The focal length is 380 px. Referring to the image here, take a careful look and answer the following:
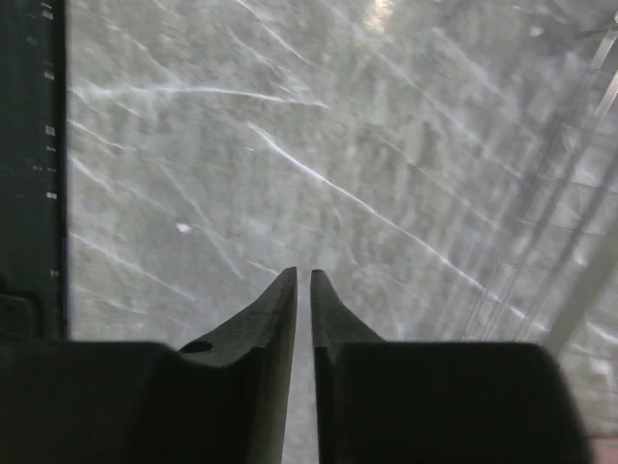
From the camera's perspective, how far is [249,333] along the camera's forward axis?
84 mm

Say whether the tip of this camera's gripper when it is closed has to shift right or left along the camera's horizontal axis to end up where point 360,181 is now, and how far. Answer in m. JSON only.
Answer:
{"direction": "right", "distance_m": 0.034}

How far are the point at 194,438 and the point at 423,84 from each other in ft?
0.75

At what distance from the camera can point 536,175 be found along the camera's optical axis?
251 millimetres

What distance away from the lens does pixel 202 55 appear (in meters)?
0.21

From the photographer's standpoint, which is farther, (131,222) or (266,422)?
(131,222)

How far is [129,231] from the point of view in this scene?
0.833ft

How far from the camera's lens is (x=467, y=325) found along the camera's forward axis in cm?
29.8

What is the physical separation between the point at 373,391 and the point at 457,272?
0.870ft

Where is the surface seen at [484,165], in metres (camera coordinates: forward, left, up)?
(0.247, -0.109, 0.042)

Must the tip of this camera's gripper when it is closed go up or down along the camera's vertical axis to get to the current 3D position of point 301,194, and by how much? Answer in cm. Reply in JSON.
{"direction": "up", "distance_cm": 4.1}

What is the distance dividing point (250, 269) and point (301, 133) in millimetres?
101

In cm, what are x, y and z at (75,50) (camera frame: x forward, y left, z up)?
(21.0, 13.4, 10.0)

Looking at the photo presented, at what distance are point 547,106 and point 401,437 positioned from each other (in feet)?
0.86

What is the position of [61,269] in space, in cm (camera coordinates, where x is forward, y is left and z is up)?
(26.2, 17.7, -2.7)

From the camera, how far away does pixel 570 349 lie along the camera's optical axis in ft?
1.03

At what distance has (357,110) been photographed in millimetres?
229

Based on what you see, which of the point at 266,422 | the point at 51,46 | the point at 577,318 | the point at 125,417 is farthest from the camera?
the point at 577,318

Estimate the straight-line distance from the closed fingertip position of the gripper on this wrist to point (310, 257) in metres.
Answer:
0.12

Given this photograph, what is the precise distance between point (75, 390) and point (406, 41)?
23.1 centimetres

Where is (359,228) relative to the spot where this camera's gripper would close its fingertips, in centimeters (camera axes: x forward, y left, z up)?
(11.1, -3.5, 1.9)

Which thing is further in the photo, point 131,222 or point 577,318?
point 577,318

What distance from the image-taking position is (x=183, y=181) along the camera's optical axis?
242 millimetres

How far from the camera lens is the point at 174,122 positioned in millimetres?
227

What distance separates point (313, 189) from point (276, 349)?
0.17m

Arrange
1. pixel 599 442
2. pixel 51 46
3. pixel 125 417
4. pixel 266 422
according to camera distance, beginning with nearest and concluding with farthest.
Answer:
pixel 125 417 → pixel 266 422 → pixel 51 46 → pixel 599 442

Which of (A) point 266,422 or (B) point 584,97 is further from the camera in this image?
(B) point 584,97
